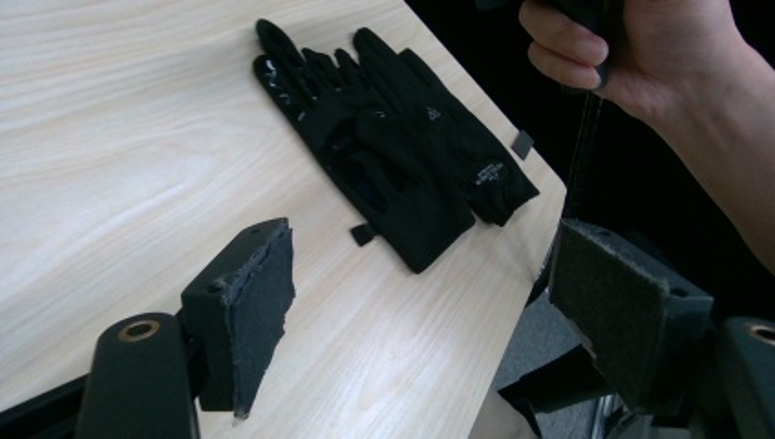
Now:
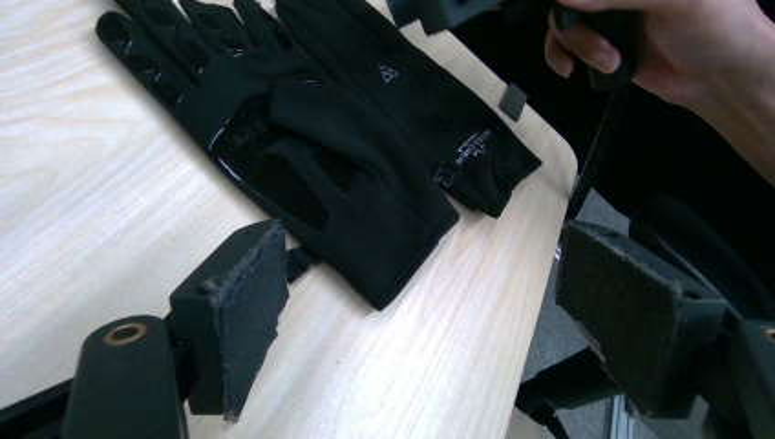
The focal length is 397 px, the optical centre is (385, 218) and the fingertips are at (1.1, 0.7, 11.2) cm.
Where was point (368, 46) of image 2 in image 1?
[420, 92]
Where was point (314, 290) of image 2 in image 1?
[375, 253]
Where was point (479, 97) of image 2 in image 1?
[497, 138]
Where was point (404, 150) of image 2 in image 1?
[441, 169]
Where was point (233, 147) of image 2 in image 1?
[331, 151]
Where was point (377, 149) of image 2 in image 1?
[423, 165]
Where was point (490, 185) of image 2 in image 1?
[499, 203]
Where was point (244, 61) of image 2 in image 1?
[340, 95]
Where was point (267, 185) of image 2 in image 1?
[351, 180]
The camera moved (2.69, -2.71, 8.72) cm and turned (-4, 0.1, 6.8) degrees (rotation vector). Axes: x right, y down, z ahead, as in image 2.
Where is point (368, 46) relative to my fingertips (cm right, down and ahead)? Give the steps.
Match in image 1: (420, 92)
Lens distortion: small
Corrected for the turn = (420, 92) rotated by (4, -0.1, -6.8) degrees = (403, 57)
Disparity in x = 403 − 368 = 35 px
Pixels from centre = 403 − 385 = 18 px
Depth = (focal length × move right − pixels from centre × move ahead) / disparity = (397 × 2.69 − 18 × 8.72) / 35 = (1067.93 − 156.96) / 35 = 910.97 / 35 = 26.0 cm
Right of the camera = (x − centre x) × depth / focal length = (368 − 385) × 26.0 / 397 = -1.1 cm
Down from the camera = (y − centre y) × depth / focal length = (46 − 218) × 26.0 / 397 = -11.3 cm
From the fingertips = (right, down, depth) − fingertips = (-1.1, -11.3, 26.0) − (1.1, 0.7, 11.2) = (-2.2, -12.0, 14.8) cm
Would the fingertips close on that exact spot? no
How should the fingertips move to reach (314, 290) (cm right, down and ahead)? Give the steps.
Match in image 1: (375, 253)
Lens distortion: small
Corrected for the turn = (375, 253) rotated by (4, -0.1, -6.8) degrees = (377, 226)
Disparity in y = 226 − 290 = -64 px
Pixels from centre = 226 − 218 = 8 px
Depth = (focal length × move down − pixels from centre × move ahead) / disparity = (397 × (-2.71) − 8 × 8.72) / (-64) = (-1075.87 − 69.76) / (-64) = -1145.63 / (-64) = 17.9 cm
Right of the camera = (x − centre x) × depth / focal length = (314 − 385) × 17.9 / 397 = -3.2 cm
Down from the camera = (y − centre y) × depth / focal length = (290 − 218) × 17.9 / 397 = 3.2 cm
From the fingertips = (right, down, depth) − fingertips = (-3.2, 3.2, 17.9) − (1.1, 0.7, 11.2) = (-4.3, 2.5, 6.7) cm
Would the fingertips close on that exact spot? no
